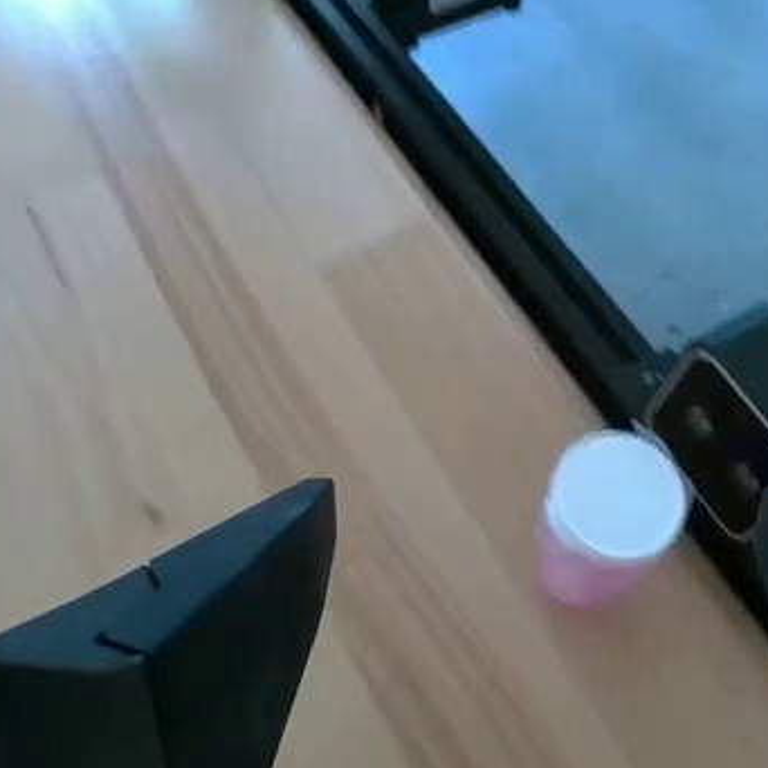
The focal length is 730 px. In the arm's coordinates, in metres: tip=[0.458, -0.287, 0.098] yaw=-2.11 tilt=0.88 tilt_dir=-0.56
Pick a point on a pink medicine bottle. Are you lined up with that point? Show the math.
Pink medicine bottle: pixel (611, 517)
Going straight down, the gripper lands at: (513, 649)
Gap right in the image: about 0.016 m
Gap up in the image: about 0.013 m
Image right, in the arm's axes = (cos(yaw), sin(yaw)) = (cos(-2.11), sin(-2.11)) = (-0.513, -0.858)
Image up, in the arm's axes = (-sin(yaw), cos(yaw)) = (0.858, -0.513)
Move = gap right * image right + gap up * image up = 0.016 * (-0.513, -0.858) + 0.013 * (0.858, -0.513) = (0.003, -0.020) m
Target = tip + move = (0.458, -0.287) + (0.003, -0.020) = (0.461, -0.307) m
Distance to move = sqrt(0.003^2 + (-0.020)^2) = 0.02022 m
Lined up (within 0.02 m)? 0.02022 >= 0.02, so no
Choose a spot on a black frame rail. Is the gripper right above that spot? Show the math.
Black frame rail: pixel (522, 252)
Going straight down, the gripper lands at: (513, 649)
Gap right in the image: about 0.005 m
Gap up in the image: about 0.131 m
Image right, in the arm's axes = (cos(yaw), sin(yaw)) = (cos(-2.11), sin(-2.11)) = (-0.513, -0.858)
Image up, in the arm's axes = (-sin(yaw), cos(yaw)) = (0.858, -0.513)
Move = gap right * image right + gap up * image up = 0.005 * (-0.513, -0.858) + 0.131 * (0.858, -0.513) = (0.110, -0.071) m
Target = tip + move = (0.458, -0.287) + (0.110, -0.071) = (0.568, -0.358) m
Distance to move = sqrt(0.110^2 + (-0.071)^2) = 0.131 m
Lined up (within 0.02 m)? 0.131 >= 0.02, so no
